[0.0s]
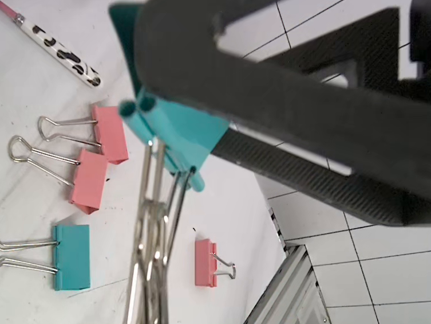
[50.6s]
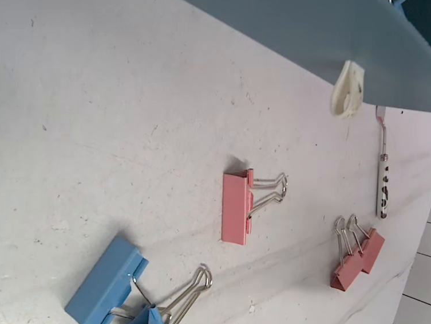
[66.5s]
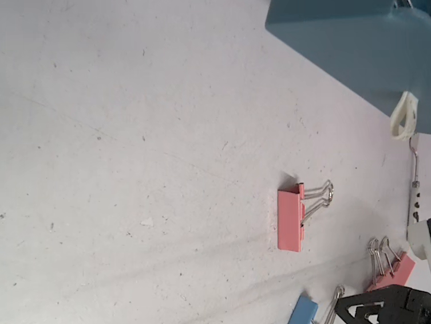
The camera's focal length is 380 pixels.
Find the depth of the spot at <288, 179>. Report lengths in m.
around 0.336m

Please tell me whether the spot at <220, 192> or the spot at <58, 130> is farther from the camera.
the spot at <220, 192>

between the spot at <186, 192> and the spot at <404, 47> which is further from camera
the spot at <186, 192>

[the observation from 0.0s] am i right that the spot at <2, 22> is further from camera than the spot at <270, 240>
no

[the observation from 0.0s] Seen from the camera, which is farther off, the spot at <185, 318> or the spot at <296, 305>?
the spot at <296, 305>

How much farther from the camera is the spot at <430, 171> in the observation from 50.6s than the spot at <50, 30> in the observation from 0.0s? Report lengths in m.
0.296m

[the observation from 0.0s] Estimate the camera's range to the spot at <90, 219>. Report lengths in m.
around 0.342m

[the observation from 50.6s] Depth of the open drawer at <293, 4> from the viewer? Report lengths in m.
around 0.133m

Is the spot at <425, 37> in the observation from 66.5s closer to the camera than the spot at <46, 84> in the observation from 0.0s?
yes

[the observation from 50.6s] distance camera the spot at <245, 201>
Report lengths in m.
around 0.294m

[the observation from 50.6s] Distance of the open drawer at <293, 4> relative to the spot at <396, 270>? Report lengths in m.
around 0.612m

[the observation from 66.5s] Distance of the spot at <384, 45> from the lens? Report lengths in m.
around 0.163m

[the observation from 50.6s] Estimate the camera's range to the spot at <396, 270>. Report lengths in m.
around 0.633m

